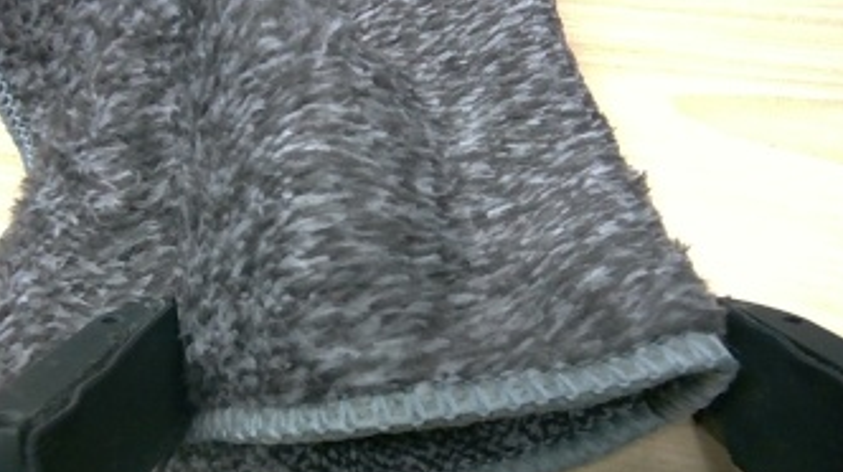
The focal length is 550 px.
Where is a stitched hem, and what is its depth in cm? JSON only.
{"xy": [689, 354], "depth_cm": 7.2}
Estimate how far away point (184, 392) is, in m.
0.075
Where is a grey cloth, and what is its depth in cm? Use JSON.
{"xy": [326, 163], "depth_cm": 7.2}
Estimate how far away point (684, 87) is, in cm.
13.6
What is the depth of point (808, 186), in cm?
12.0
